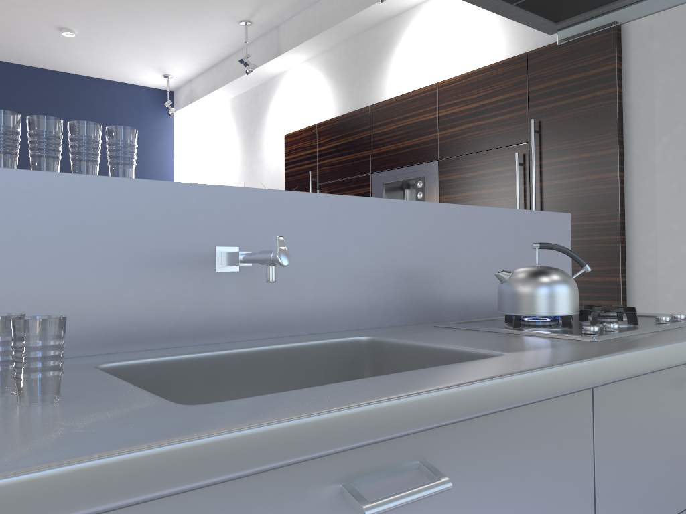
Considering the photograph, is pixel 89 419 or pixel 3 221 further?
pixel 3 221

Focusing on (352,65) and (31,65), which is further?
(31,65)

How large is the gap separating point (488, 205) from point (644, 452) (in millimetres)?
2980

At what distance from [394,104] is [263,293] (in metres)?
3.72

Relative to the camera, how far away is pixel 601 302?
3522mm

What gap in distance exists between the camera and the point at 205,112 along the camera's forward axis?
26.1ft

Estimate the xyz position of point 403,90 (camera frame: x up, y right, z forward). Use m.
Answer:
(1.38, 0.50, 4.94)

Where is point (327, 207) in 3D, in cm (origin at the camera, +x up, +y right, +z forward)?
(14, -4, 167)

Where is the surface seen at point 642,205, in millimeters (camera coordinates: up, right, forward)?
(292, 1711, 3391)

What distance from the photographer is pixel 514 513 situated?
1032 millimetres

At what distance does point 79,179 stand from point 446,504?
3.20 feet

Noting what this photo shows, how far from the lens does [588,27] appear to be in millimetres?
2270

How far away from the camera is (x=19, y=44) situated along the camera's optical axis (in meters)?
6.31

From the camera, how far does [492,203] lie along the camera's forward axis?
415 centimetres

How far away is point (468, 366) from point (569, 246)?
1536mm

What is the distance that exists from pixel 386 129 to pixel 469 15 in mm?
1099

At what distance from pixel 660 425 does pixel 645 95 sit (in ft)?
8.50

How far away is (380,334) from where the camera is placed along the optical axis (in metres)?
1.60

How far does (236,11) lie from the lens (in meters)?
5.58

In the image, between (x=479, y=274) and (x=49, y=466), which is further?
(x=479, y=274)

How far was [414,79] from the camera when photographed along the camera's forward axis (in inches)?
191

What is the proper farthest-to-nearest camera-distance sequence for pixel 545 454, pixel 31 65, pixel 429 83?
pixel 31 65 → pixel 429 83 → pixel 545 454

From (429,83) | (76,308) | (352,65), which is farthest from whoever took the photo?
(352,65)
